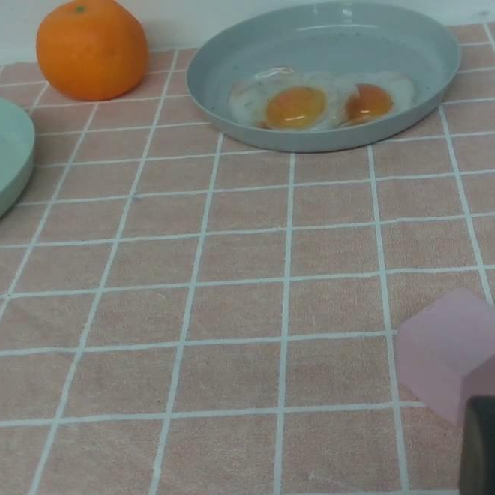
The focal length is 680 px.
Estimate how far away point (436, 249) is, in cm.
34.7
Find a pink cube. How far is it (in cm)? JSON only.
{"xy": [458, 340], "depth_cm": 25.5}
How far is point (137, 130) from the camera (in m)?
0.46
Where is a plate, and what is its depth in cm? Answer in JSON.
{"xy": [342, 38], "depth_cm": 52.8}
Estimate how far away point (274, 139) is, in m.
0.42
